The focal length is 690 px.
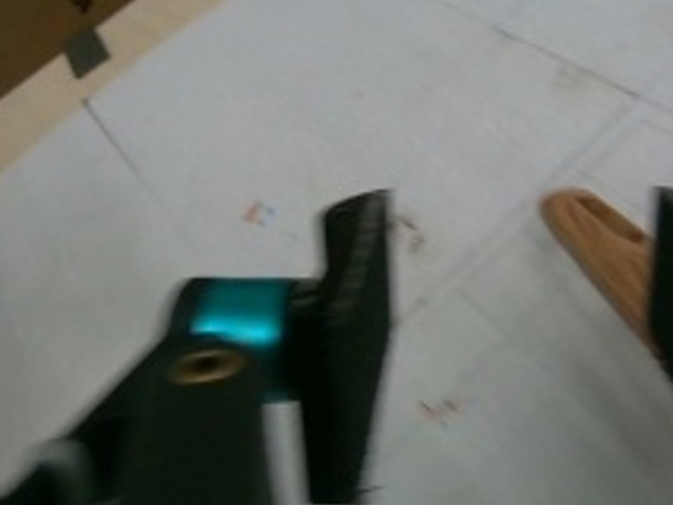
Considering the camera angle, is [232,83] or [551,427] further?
[232,83]

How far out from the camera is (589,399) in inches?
5.76

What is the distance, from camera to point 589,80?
197mm

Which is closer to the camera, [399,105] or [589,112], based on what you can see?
[589,112]

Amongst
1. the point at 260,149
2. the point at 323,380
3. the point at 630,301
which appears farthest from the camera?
the point at 260,149

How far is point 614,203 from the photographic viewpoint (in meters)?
0.170

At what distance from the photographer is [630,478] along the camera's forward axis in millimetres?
134

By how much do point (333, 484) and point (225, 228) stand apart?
16.4 cm

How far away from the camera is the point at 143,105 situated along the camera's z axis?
0.297 meters

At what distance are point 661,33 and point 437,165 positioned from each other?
0.081 metres

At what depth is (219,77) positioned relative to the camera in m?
0.286

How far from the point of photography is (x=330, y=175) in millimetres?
224

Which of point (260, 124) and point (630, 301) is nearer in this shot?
point (630, 301)

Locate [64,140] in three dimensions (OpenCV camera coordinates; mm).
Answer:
(-111, -48, 307)

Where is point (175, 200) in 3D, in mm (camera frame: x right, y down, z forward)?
(-55, -19, 251)

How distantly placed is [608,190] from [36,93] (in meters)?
0.319

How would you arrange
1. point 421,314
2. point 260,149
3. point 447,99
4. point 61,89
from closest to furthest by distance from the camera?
point 421,314 < point 447,99 < point 260,149 < point 61,89

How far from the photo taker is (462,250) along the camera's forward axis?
184mm

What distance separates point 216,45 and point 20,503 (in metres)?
0.261

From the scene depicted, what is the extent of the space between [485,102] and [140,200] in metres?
0.129

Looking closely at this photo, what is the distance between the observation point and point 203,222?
23.8cm

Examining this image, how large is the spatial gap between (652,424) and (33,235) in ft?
0.755

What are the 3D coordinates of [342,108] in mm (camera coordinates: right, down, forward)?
(3, -50, 240)
